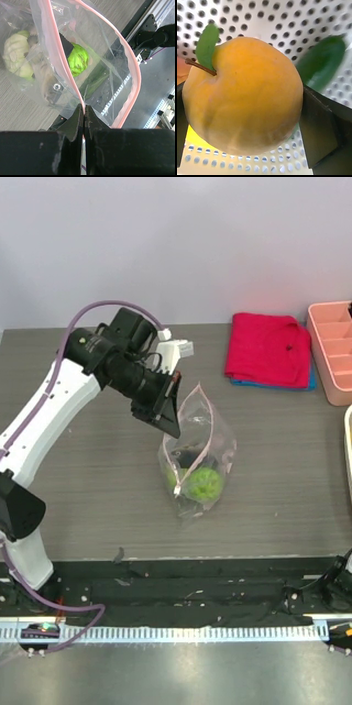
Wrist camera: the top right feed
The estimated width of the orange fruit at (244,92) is 7.0cm.
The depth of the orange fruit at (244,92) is 9.5cm.
